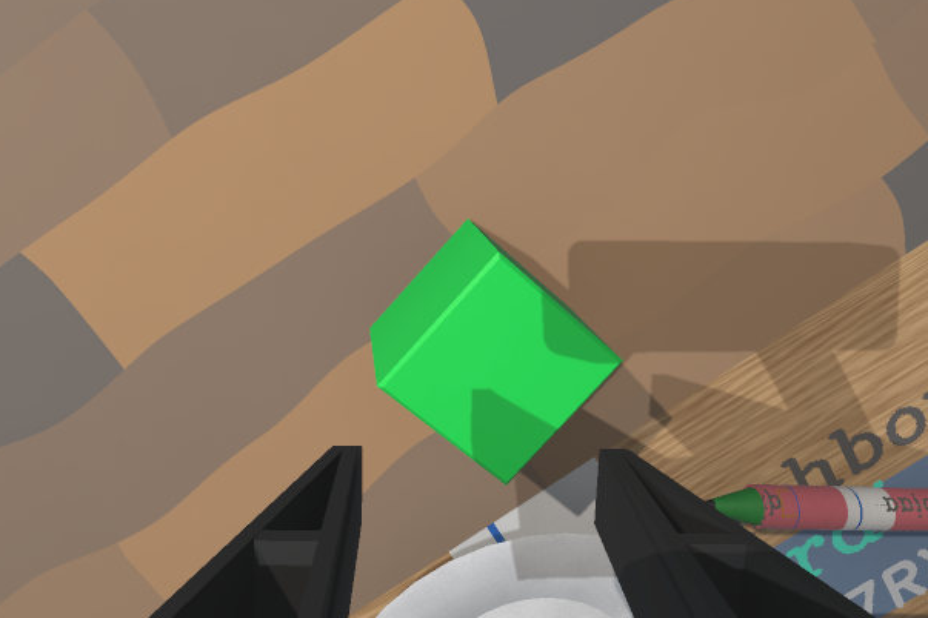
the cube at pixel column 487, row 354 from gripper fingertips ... 0.08 meters
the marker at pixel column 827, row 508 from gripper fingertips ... 0.20 meters
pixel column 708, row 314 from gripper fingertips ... 0.16 meters
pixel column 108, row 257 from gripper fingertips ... 0.15 meters
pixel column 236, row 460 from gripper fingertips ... 0.15 meters
